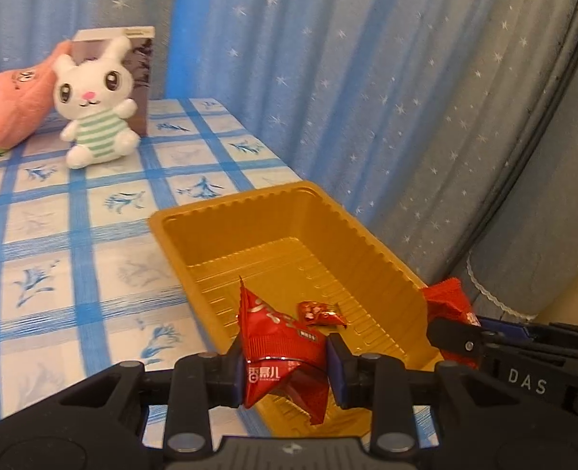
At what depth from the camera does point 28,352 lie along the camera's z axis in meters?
0.249

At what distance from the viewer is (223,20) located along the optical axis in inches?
26.73

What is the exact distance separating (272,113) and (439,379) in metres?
0.829

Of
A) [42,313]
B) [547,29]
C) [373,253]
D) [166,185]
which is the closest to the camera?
[42,313]

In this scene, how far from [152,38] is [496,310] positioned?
49.83 inches

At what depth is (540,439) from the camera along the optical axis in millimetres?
49

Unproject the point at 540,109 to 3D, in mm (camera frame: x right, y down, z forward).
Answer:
(821, -425, 906)

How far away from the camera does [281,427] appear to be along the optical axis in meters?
0.207

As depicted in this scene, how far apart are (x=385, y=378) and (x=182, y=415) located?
5.2 cm

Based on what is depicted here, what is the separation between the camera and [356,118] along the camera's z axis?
92.3 cm

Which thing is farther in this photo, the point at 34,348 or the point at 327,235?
the point at 327,235

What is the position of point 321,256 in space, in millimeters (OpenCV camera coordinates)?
(39, 26, 430)

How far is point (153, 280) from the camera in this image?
1.156 feet

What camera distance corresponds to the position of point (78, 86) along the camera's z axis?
407mm

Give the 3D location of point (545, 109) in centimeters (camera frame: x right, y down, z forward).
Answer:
(83.8, -42.6, 89.9)

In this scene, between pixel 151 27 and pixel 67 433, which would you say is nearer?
pixel 67 433

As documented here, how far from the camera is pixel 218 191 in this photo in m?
0.490

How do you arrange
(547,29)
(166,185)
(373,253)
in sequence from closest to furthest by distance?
(373,253), (166,185), (547,29)

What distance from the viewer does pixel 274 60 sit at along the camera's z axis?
74.9cm

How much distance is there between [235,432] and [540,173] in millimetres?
1104

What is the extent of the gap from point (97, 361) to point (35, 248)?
0.555 feet

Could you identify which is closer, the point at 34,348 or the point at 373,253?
the point at 34,348

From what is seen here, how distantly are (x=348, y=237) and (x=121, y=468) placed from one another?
36.8 cm
